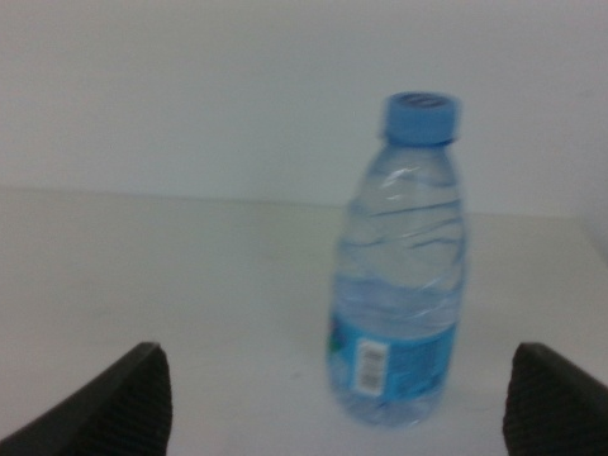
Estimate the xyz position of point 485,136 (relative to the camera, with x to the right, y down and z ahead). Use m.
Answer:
(0.154, -0.078, 0.489)

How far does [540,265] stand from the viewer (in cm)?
45.2

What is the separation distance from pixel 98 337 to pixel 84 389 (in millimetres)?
277

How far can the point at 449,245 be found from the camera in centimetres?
26.0

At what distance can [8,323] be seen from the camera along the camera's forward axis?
365 millimetres

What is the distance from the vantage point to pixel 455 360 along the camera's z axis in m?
0.347

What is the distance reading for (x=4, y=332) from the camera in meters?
0.357

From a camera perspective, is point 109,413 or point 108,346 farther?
point 108,346

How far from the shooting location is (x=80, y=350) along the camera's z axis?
344 mm

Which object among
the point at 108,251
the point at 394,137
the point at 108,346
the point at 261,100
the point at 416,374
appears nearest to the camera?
the point at 394,137

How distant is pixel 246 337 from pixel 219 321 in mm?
25

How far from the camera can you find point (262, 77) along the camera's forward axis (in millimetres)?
472

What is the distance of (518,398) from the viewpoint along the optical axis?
0.110 meters

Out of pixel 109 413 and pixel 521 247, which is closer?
pixel 109 413

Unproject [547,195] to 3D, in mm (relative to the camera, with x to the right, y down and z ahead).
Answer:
(217, -29, 513)

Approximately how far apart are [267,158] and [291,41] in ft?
0.338

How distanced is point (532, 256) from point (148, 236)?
313mm

